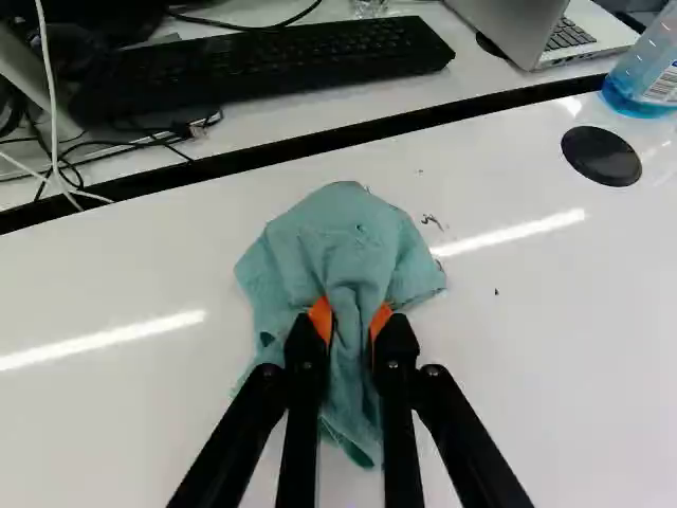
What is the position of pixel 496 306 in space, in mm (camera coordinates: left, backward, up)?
(-126, -214, -37)

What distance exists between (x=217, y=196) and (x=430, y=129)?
0.816 ft

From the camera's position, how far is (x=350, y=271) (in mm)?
142

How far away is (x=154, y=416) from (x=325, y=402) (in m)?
0.151

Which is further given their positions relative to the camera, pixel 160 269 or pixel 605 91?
pixel 605 91

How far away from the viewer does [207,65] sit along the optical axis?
29.3cm

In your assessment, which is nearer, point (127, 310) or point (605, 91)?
point (127, 310)

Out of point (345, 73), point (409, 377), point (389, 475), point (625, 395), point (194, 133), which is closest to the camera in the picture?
point (389, 475)

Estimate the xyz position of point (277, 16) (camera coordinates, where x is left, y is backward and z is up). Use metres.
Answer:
(0.110, -0.383, 0.382)

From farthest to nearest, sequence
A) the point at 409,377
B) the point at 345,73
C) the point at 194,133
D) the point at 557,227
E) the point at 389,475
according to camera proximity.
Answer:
1. the point at 345,73
2. the point at 194,133
3. the point at 557,227
4. the point at 409,377
5. the point at 389,475

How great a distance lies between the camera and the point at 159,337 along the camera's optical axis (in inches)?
8.02

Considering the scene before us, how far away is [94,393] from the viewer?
7.37 inches

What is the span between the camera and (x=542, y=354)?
19.9 centimetres

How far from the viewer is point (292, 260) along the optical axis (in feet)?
0.531

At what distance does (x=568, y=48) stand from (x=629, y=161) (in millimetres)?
178

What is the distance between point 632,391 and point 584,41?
43.8 cm

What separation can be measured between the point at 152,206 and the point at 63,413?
0.608 ft

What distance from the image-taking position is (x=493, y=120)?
300 millimetres

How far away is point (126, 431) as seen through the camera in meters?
0.178

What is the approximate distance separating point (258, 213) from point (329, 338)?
17.0 centimetres

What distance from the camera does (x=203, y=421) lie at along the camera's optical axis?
0.181 meters

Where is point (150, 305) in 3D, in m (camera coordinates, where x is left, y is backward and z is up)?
(0.169, -0.214, -0.036)

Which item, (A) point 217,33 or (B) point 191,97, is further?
(A) point 217,33
